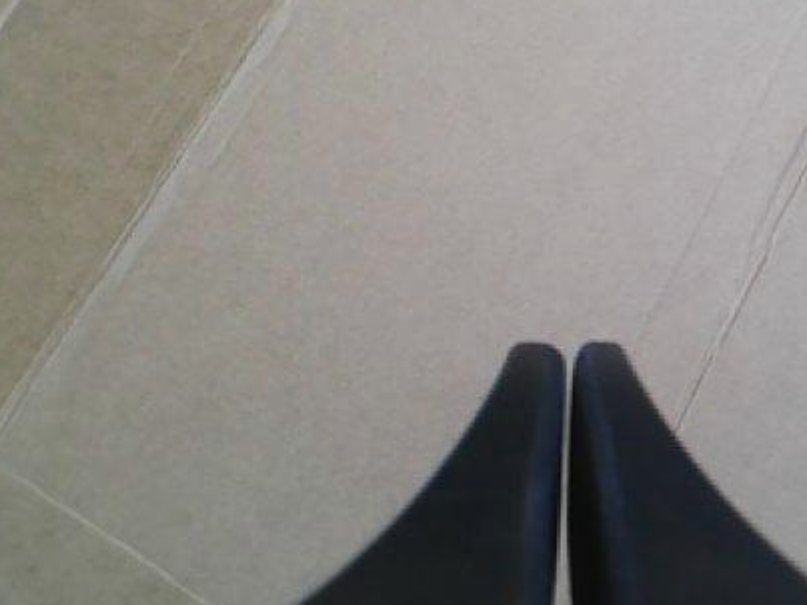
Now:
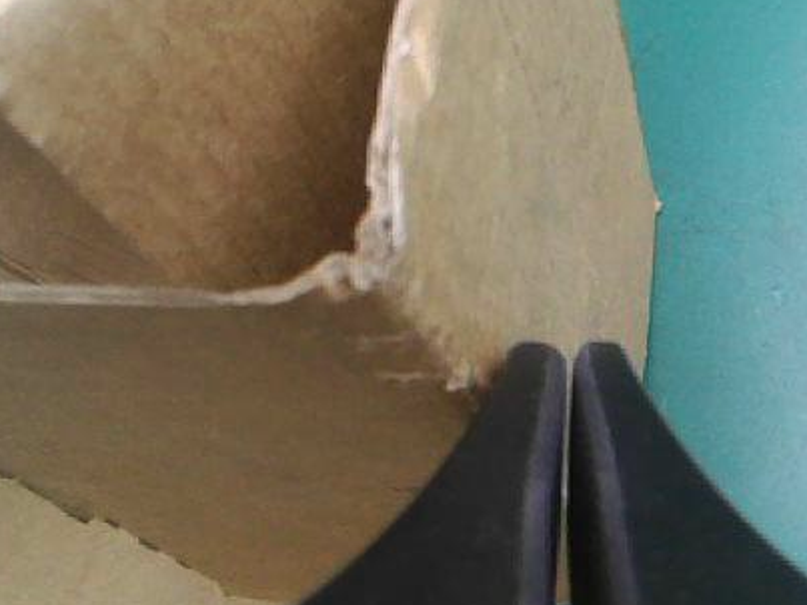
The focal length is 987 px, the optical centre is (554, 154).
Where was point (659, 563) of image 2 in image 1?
on the gripper
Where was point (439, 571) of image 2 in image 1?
on the gripper
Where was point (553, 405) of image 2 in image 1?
on the gripper
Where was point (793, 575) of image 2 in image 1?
on the gripper
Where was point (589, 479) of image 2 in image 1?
on the gripper
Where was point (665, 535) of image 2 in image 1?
on the gripper
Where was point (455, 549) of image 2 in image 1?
on the gripper
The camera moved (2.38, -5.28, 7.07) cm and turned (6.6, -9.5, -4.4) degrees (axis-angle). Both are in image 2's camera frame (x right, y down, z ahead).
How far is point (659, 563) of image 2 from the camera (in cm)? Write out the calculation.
Match in image 1: it moves with the camera, so can't triangulate
Depth: about 7.4 cm
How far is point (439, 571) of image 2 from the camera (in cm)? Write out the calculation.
Match in image 1: it moves with the camera, so can't triangulate
Depth: about 7.2 cm
